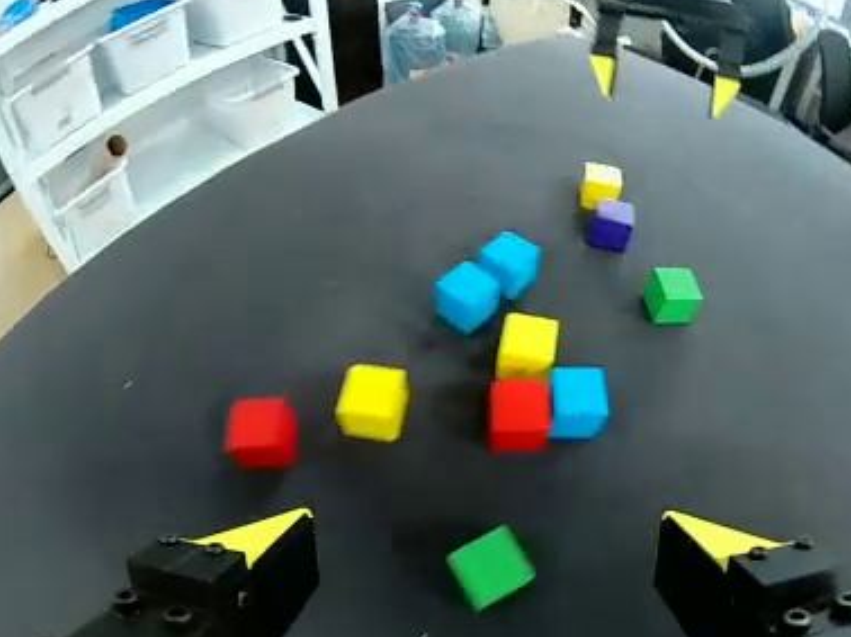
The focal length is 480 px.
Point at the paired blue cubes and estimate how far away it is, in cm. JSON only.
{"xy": [469, 295], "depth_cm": 30.0}
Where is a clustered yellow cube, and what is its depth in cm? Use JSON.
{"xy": [530, 343], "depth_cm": 28.1}
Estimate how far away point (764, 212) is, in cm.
43.1
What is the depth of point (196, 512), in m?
0.233
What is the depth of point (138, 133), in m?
1.403
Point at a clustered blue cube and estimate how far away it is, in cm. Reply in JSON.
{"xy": [581, 399], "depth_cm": 26.0}
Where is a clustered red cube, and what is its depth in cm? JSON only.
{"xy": [521, 413], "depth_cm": 25.4}
